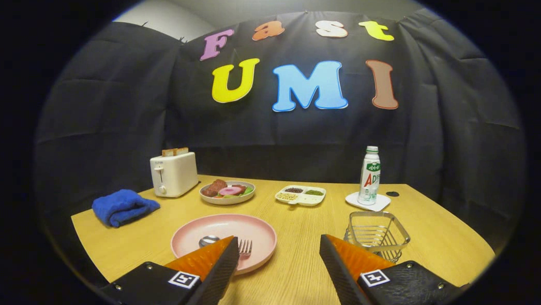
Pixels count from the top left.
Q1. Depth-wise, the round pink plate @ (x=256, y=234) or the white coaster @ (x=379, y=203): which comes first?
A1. The round pink plate.

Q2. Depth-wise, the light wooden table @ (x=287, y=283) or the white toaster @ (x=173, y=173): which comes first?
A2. The light wooden table.

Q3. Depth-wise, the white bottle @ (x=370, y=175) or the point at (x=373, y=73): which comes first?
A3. The white bottle @ (x=370, y=175).

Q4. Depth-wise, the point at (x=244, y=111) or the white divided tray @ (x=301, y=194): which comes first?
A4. The white divided tray @ (x=301, y=194).

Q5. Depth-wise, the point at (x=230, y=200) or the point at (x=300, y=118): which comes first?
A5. The point at (x=230, y=200).

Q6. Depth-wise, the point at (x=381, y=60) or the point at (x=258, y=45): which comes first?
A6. The point at (x=381, y=60).

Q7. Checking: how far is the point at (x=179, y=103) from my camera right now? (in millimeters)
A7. 980 millimetres.

